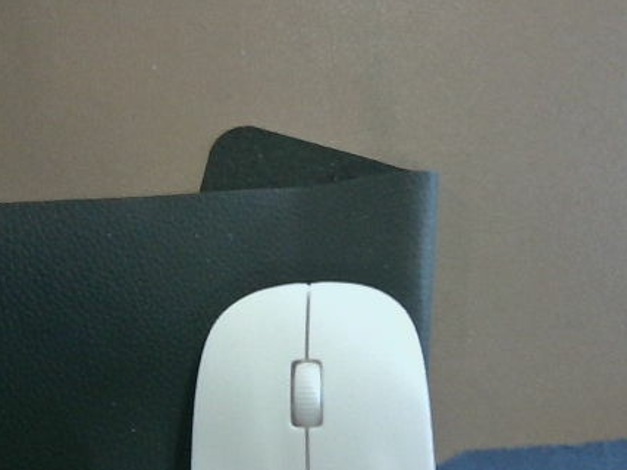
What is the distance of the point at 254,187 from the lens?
0.186 meters

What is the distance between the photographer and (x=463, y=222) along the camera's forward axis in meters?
0.196

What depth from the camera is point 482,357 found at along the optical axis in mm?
192

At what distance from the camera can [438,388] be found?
7.45 inches

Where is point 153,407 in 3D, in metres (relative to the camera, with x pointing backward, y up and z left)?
(-0.172, -0.044, 0.041)

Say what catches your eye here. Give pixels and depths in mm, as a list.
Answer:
- white mouse (316, 451): 155 mm

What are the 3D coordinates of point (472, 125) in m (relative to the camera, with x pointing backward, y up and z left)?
(-0.200, 0.032, -0.046)

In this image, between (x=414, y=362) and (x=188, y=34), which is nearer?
(x=414, y=362)

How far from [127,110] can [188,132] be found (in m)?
0.017

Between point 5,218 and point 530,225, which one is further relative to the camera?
point 530,225

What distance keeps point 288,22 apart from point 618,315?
0.419 feet

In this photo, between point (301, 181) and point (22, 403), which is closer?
point (22, 403)

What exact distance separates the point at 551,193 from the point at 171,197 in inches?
4.31

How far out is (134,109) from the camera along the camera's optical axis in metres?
0.184

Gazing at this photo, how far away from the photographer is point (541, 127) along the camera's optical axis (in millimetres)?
204

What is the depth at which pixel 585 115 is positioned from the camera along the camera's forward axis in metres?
0.206

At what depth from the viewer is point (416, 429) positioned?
0.156m

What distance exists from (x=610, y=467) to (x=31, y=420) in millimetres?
158
